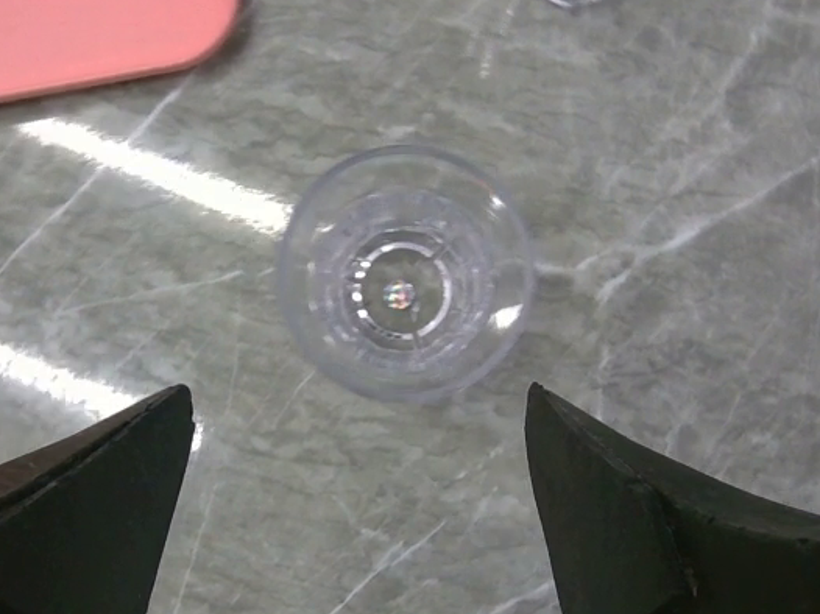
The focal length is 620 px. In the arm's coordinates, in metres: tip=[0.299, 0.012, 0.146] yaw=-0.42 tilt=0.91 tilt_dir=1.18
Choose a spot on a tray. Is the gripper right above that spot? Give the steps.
Tray: at (53, 19)
Spot straight below the gripper: (381, 373)
Offset right in the picture ≈ -0.156 m
Offset up in the picture ≈ 0.170 m
Picture right, in the arm's axes = (cos(yaw), sin(yaw)) = (cos(-0.42), sin(-0.42)) = (0.913, -0.408)
Picture up, in the arm's axes = (-sin(yaw), cos(yaw)) = (0.408, 0.913)
Move = offset right × picture right + offset up × picture up = -0.156 × (0.913, -0.408) + 0.170 × (0.408, 0.913) = (-0.073, 0.219) m
New position = tip + move = (0.299, 0.012) + (-0.073, 0.219) = (0.226, 0.231) m
Length of the move = √((-0.073)² + 0.219²) = 0.231 m
Lined up (within 0.02 m)? 0.231 ≥ 0.02, so no
